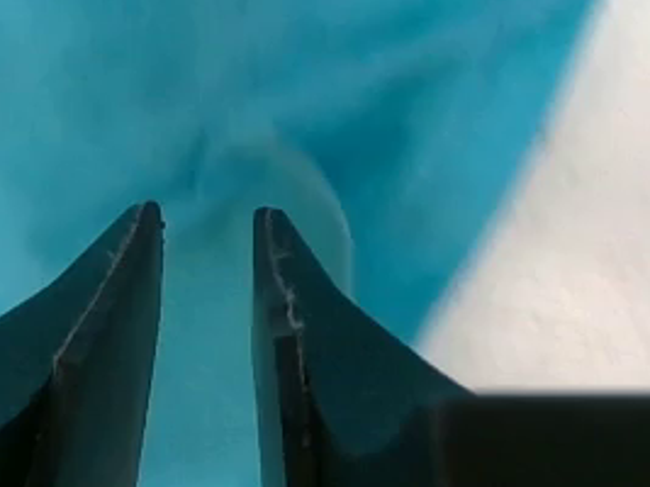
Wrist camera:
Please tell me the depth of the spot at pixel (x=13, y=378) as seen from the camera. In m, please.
0.083

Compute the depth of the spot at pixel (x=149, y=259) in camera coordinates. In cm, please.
14.8

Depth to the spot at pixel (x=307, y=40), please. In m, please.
0.173

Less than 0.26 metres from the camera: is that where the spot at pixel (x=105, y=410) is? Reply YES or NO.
YES

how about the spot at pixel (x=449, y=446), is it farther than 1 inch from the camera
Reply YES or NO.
YES

